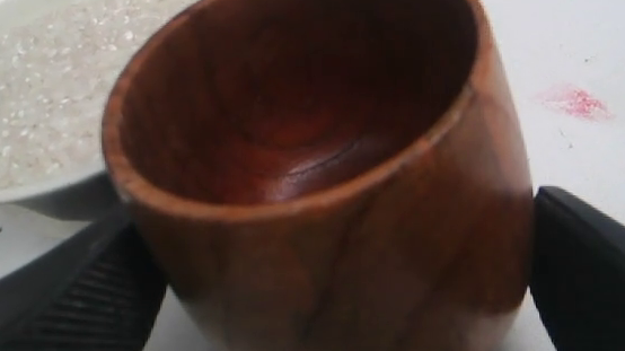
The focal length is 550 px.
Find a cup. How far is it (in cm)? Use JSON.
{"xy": [314, 151], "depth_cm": 13.8}
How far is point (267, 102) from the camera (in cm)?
13.2
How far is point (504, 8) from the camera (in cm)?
22.5
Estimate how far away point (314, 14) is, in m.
0.122
